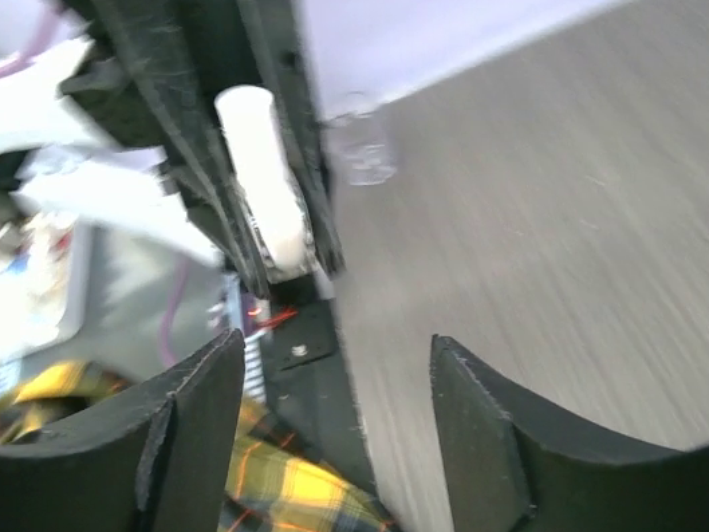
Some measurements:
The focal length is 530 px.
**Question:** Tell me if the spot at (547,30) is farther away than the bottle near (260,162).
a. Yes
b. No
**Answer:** a

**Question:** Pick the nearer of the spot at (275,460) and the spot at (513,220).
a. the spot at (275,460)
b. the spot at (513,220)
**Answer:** a

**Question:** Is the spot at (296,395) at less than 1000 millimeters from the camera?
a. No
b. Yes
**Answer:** b

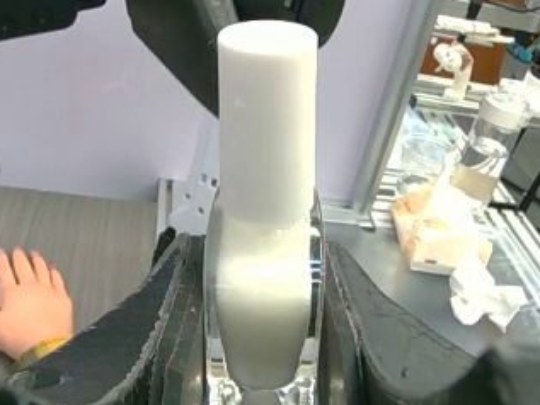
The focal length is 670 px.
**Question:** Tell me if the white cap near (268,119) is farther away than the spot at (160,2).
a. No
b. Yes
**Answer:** a

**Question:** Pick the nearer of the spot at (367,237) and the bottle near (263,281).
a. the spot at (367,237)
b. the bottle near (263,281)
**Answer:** b

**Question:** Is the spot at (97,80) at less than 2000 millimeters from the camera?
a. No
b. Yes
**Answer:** b

